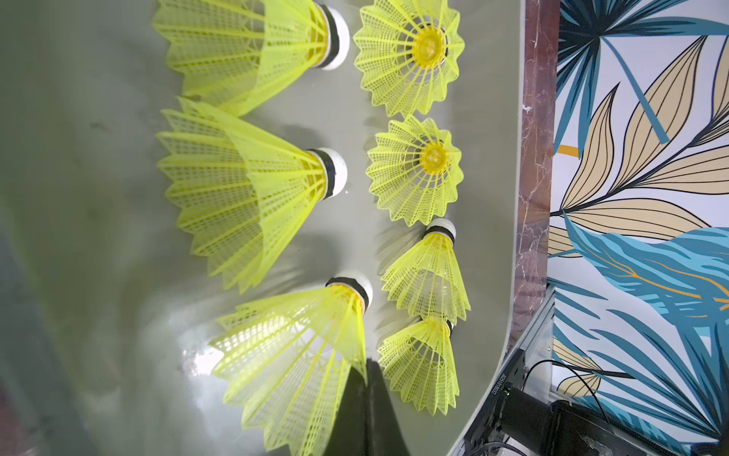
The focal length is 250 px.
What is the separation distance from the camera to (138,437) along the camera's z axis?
0.111m

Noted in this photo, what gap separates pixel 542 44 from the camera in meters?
0.386

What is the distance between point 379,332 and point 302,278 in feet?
0.284

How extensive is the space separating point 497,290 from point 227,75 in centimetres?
24.7

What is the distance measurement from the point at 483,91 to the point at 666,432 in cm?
77.6

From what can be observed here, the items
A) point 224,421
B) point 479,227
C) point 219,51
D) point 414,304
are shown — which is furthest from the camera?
point 479,227

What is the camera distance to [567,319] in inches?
23.50

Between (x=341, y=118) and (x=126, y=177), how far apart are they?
0.108 m

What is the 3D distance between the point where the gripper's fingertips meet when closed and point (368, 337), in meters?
0.106

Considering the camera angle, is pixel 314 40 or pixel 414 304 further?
pixel 414 304

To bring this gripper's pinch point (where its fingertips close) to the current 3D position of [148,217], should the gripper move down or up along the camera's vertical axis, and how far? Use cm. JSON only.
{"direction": "up", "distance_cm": 5.4}

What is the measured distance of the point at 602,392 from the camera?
1.915ft

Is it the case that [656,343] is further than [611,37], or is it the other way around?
[656,343]

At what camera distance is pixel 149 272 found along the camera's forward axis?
105 millimetres

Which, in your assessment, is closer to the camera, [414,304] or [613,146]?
[414,304]

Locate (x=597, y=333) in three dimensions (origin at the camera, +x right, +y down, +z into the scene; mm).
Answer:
(512, 219, 560)

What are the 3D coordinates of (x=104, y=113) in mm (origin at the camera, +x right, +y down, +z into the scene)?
(-94, -38, 92)

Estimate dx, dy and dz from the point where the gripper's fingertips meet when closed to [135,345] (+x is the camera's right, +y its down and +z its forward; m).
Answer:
(-0.095, -0.005, 0.010)

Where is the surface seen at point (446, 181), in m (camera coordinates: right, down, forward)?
(0.056, -0.030, 0.175)

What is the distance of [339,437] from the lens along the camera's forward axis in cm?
6.2

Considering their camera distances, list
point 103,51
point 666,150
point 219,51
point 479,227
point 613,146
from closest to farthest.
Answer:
1. point 103,51
2. point 219,51
3. point 479,227
4. point 666,150
5. point 613,146

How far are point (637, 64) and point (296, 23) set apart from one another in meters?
0.592

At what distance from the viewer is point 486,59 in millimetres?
202

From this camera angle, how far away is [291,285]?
15.0 centimetres

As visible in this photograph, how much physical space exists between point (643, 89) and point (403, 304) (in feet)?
1.770

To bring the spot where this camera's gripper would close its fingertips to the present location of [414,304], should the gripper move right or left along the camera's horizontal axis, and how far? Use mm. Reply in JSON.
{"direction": "right", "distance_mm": 42}

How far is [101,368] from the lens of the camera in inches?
3.94
